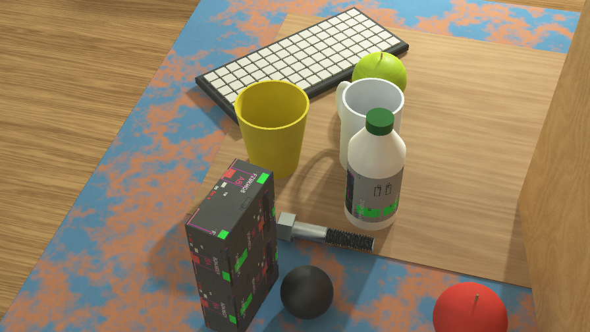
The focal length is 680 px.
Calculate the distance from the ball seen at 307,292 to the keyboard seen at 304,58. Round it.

~43 cm.

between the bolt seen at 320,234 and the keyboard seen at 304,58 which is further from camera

The keyboard.

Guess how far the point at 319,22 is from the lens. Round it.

~111 cm.

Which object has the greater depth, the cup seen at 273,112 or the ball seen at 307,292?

The cup.

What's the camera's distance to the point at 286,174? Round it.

~87 cm.

